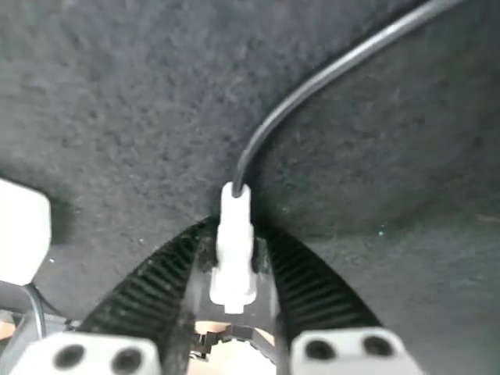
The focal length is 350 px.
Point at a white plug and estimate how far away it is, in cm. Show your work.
Location: (233, 289)
Edge pixels: (216, 248), (252, 248)
Apparent span = 252 − 216 = 36 px
Real span ≈ 1.2 cm
Distance = focal length × real span / apparent span = 350 × 1.2 / 36 = 11.7 cm
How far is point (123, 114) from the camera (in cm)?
9.2
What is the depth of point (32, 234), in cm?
13.0
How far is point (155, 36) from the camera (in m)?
0.074
